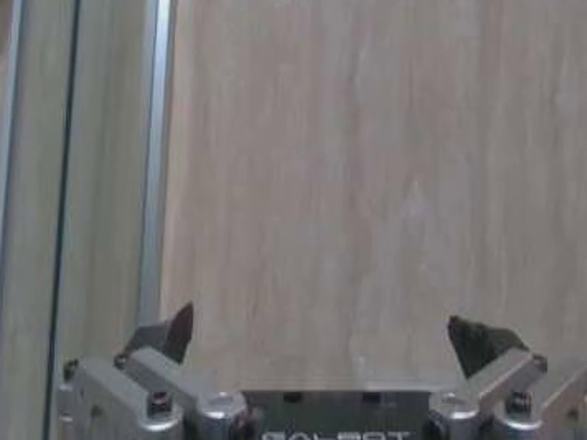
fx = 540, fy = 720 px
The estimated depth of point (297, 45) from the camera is 835 mm.
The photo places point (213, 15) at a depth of 827 mm.
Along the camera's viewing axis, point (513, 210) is 840 mm out.
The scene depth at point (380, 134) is 833 mm.
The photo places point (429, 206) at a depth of 828 mm.
